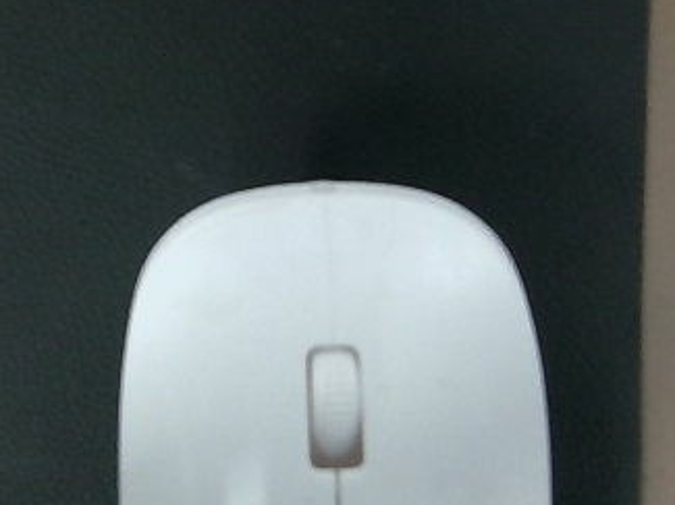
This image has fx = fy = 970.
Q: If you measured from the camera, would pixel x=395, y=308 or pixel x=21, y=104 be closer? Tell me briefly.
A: In the depth comparison of pixel x=395, y=308 and pixel x=21, y=104, the closer one is pixel x=395, y=308.
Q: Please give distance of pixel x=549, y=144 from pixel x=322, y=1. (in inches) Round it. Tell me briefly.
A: Going straight from pixel x=549, y=144 to pixel x=322, y=1 covers 2 in.
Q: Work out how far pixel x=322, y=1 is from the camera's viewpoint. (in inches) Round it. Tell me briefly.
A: Pixel x=322, y=1 lies at roughly 6 in from the camera.
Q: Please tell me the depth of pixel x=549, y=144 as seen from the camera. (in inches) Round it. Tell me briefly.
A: The camera sees pixel x=549, y=144 at a depth of 7 in.
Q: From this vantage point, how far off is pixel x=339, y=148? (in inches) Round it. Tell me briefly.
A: Pixel x=339, y=148 appears at a camera distance of 7 in.
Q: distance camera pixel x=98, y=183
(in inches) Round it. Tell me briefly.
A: Looking through the camera, pixel x=98, y=183 is about 7 in away.
